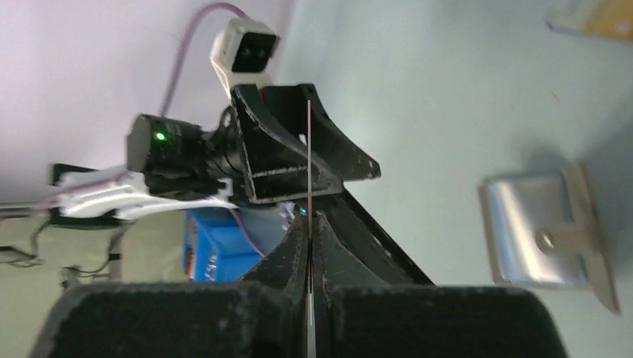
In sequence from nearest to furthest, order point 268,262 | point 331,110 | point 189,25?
point 268,262 → point 331,110 → point 189,25

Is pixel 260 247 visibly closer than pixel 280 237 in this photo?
No

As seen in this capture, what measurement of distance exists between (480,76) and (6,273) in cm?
111.5

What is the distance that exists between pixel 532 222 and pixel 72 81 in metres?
0.780

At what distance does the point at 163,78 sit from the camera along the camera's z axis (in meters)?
0.729

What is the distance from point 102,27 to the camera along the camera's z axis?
0.628m

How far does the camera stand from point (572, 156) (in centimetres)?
30.1

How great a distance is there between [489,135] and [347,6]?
1.109 feet

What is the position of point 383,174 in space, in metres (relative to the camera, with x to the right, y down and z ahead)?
(0.095, -0.006, 0.497)

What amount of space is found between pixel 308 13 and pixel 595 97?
1.713ft

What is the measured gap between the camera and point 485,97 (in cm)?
36.8

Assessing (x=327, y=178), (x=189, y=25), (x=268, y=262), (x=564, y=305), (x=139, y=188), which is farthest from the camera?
(x=189, y=25)

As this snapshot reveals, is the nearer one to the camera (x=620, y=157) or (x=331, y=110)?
(x=620, y=157)

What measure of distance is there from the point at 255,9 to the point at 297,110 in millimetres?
505

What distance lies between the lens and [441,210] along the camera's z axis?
414 mm

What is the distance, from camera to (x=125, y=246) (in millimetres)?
897

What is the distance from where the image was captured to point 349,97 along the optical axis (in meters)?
0.564

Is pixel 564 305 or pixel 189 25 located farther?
pixel 189 25

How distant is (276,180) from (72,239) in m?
0.823

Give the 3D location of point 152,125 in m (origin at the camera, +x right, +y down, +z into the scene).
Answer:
(-0.150, -0.049, 0.315)

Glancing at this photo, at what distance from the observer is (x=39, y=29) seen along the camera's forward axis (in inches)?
23.09

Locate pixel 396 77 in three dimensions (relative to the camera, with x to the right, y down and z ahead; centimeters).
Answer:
(11.0, -13.9, 47.7)

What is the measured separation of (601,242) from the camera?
0.285m
